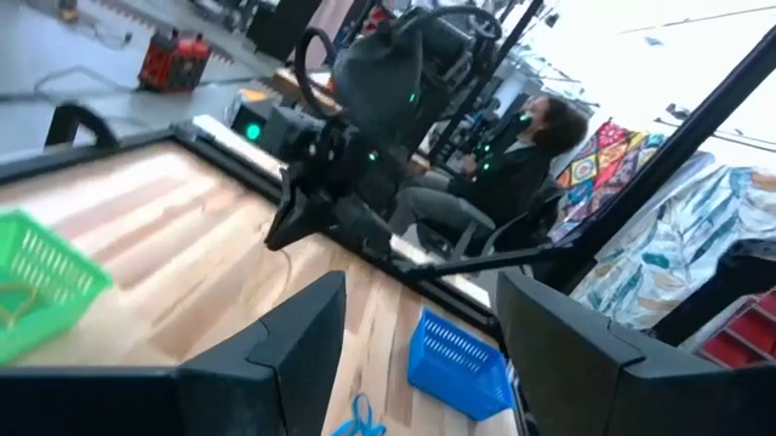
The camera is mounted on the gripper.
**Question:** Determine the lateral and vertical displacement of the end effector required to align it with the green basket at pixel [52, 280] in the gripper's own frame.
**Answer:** left: 13 inches, then down: 5 inches

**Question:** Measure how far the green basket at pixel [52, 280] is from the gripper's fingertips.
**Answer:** 16 inches

